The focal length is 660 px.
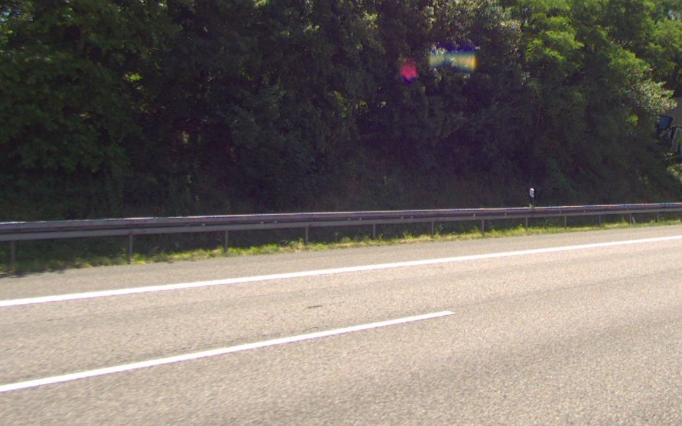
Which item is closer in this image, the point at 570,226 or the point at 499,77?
the point at 570,226

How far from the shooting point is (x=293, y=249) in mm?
14530

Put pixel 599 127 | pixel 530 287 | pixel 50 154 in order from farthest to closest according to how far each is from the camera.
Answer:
1. pixel 599 127
2. pixel 50 154
3. pixel 530 287

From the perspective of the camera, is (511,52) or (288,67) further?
(511,52)

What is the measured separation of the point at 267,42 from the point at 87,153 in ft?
18.8

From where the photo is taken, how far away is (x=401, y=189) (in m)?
22.2

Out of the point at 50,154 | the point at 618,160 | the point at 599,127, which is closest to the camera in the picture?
the point at 50,154

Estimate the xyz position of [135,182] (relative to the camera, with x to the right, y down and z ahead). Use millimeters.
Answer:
(-5335, -785, 17942)

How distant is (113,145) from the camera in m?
17.3

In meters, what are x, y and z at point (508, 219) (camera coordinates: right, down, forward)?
(5.82, 0.23, 22.37)

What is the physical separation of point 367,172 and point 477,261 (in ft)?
33.5

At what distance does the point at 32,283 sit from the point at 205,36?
12.1 m

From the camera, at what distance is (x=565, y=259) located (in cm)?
1228

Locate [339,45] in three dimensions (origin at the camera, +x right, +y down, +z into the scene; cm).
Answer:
(-3, -519, 2109)

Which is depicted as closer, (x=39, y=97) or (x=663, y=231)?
(x=39, y=97)

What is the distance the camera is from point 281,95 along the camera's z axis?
60.6 ft

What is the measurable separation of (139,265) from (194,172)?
290 inches

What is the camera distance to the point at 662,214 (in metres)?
24.5

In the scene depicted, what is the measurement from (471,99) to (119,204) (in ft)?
44.4

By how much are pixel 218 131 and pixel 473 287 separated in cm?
1277

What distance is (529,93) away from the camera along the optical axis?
26.1 meters

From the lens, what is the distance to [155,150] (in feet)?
62.4

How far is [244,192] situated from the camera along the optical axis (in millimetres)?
19388
